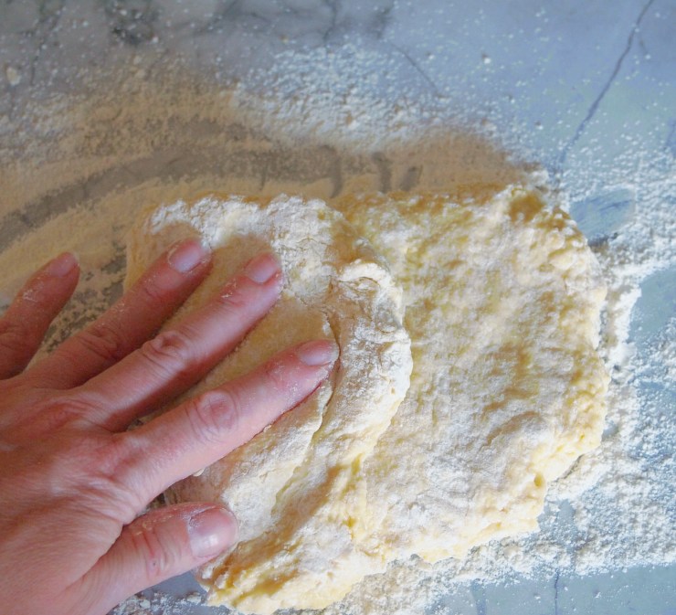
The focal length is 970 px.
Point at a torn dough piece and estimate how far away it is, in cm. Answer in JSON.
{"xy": [312, 437], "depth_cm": 29.6}
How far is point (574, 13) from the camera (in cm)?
38.1
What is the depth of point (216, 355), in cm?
30.1
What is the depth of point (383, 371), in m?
0.294
